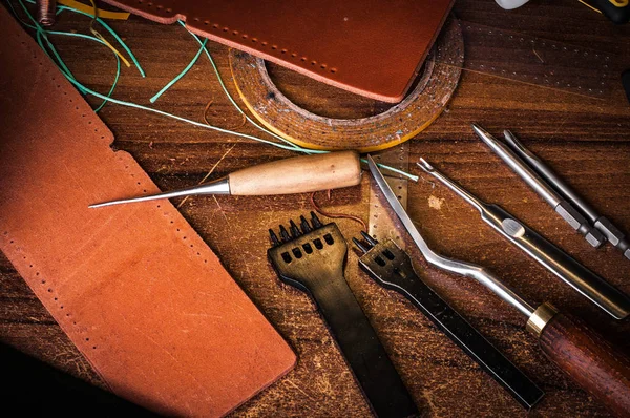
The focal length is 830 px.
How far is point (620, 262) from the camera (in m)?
0.407
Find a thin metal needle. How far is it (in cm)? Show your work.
Pixel: (176, 193)
Edge pixels: (88, 206), (229, 185)
Size in the image = sqrt((229 - 88)^2 + (206 - 185)^2) = 143 px
Physical size ≈ 6.8 cm
Depth = focal length * physical size / size in the image = 830 * 6.8 / 143 = 39.5 cm
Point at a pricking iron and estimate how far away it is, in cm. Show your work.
Pixel: (443, 316)
Edge pixels: (353, 238), (536, 402)
Size in the image = sqrt((536 - 353)^2 + (402 - 238)^2) = 246 px
Physical size ≈ 11.3 cm
Depth = focal length * physical size / size in the image = 830 * 11.3 / 246 = 38.1 cm
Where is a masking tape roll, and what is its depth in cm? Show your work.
Pixel: (354, 128)
Edge pixels: (253, 113), (455, 88)
Size in the image = sqrt((455 - 253)^2 + (113 - 88)^2) = 204 px
Physical size ≈ 10.6 cm
Depth = focal length * physical size / size in the image = 830 * 10.6 / 204 = 43.1 cm
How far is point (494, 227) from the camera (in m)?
0.410
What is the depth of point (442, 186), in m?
0.423
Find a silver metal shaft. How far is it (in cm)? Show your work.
Pixel: (445, 260)
Edge pixels: (368, 164), (527, 317)
Size in the image = sqrt((527 - 368)^2 + (317 - 164)^2) = 221 px
Physical size ≈ 10.4 cm
Depth = focal length * physical size / size in the image = 830 * 10.4 / 221 = 39.1 cm
